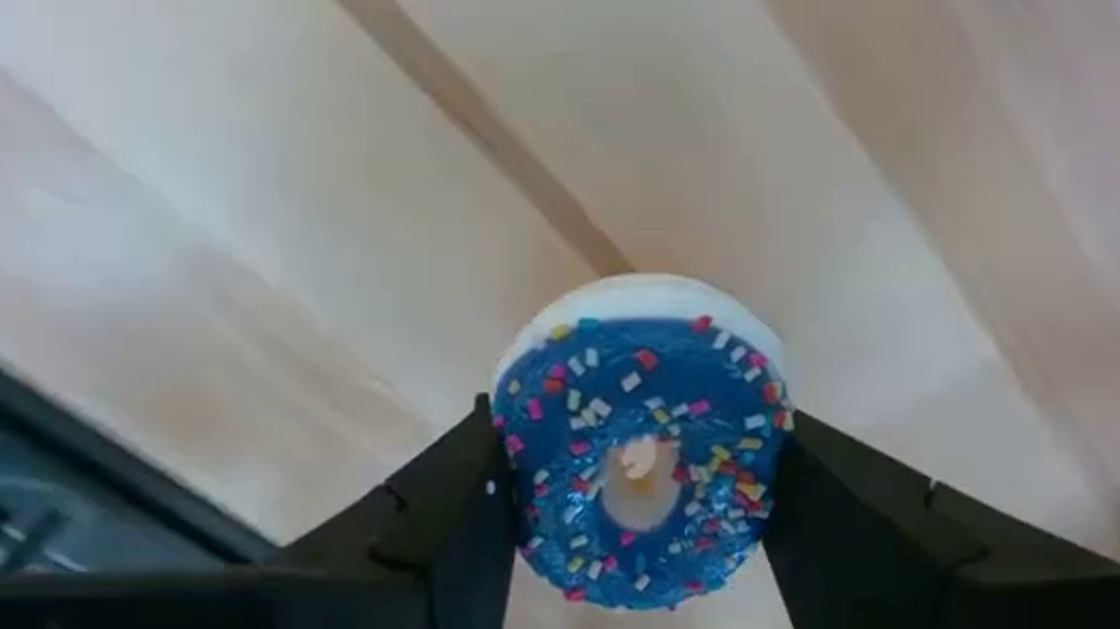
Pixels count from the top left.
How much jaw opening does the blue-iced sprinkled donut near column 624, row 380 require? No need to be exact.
About 3 centimetres
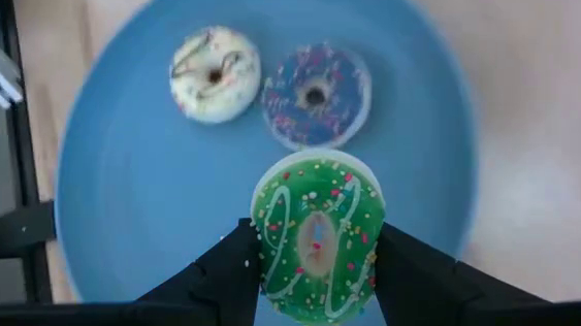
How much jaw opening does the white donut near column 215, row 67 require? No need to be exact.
About 5 centimetres
